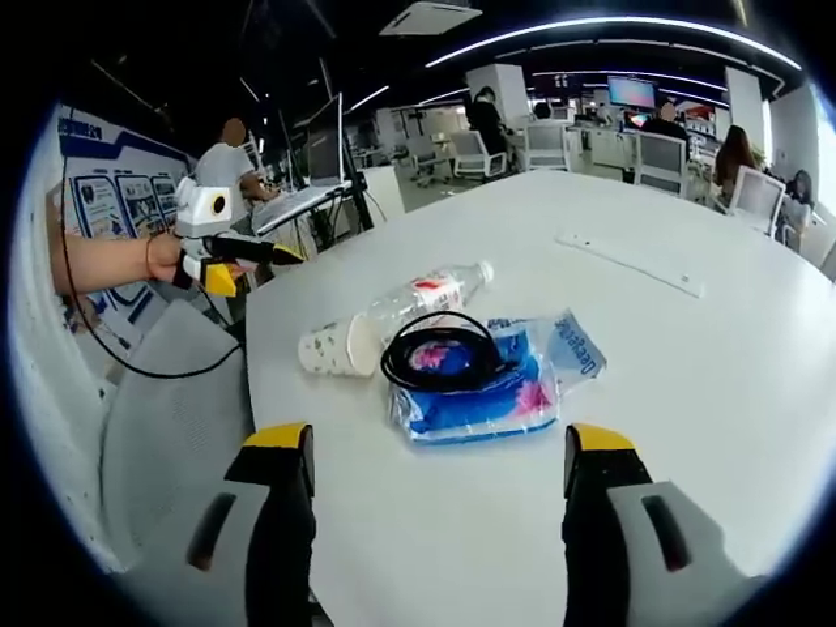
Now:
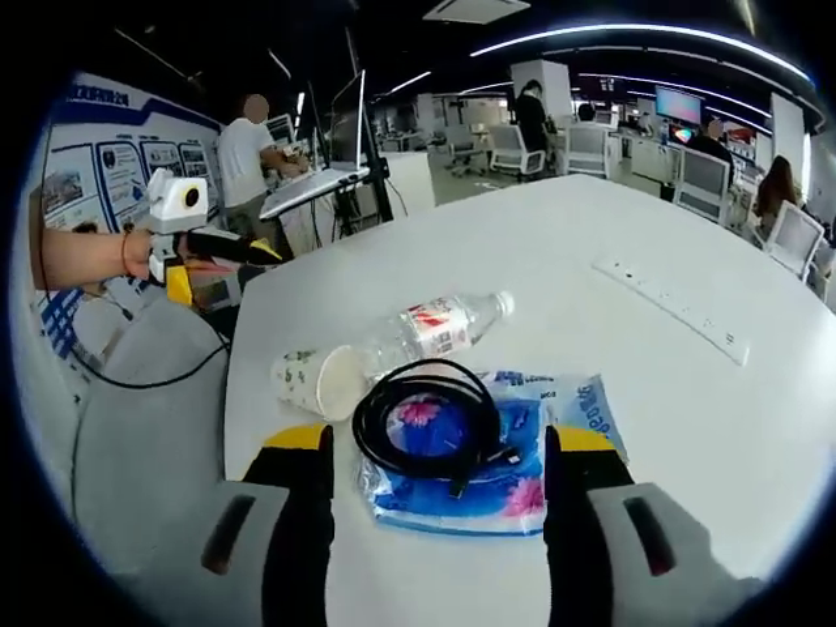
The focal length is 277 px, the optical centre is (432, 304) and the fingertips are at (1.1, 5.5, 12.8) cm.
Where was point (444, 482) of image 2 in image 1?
[464, 395]
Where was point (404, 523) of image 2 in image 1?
[437, 441]
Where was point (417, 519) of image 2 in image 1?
[447, 433]
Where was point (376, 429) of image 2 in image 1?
[403, 364]
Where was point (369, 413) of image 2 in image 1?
[393, 355]
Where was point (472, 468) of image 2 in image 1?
[484, 379]
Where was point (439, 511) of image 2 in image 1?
[463, 421]
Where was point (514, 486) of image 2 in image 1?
[519, 387]
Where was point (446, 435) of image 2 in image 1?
[458, 366]
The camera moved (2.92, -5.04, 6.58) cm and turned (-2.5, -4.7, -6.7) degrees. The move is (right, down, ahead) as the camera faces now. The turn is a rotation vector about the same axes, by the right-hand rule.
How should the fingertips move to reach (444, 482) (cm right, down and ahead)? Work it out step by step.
Match in image 1: (464, 395)
Lens distortion: too large to triangulate
Estimated depth ≈ 16.1 cm
Right of the camera ≈ 0.8 cm
Down from the camera ≈ 12.3 cm
Offset = (right, down, depth) - fingertips = (0.8, 12.3, 16.1) - (1.1, 5.5, 12.8) = (-0.3, 6.8, 3.3) cm
If I closed now, would that point be between the fingertips? no
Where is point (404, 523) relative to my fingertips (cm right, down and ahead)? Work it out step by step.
Match in image 1: (437, 441)
Lens distortion: too large to triangulate
Estimated depth ≈ 14.9 cm
Right of the camera ≈ -2.0 cm
Down from the camera ≈ 15.5 cm
Offset = (right, down, depth) - fingertips = (-2.0, 15.5, 14.9) - (1.1, 5.5, 12.8) = (-3.1, 10.0, 2.1) cm
If I closed now, would that point be between the fingertips? no
